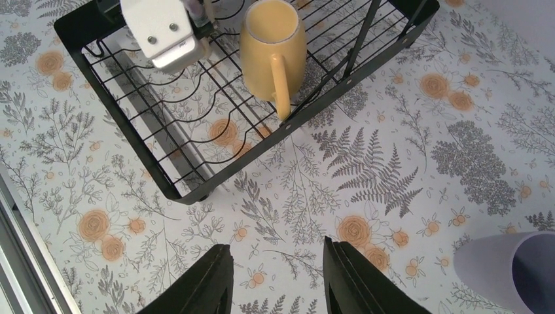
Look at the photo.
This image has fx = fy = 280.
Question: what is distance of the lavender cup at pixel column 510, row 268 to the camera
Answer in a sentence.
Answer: I'd say 236 mm.

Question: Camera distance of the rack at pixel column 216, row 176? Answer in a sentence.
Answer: The camera is 305 mm from the rack at pixel column 216, row 176.

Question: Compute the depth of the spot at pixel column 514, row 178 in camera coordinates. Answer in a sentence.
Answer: It's about 362 mm away.

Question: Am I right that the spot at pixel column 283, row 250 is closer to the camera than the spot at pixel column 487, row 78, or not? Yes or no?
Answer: yes

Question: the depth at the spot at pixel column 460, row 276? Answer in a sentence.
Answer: It's about 326 mm away.

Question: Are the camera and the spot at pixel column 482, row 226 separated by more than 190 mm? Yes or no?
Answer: yes

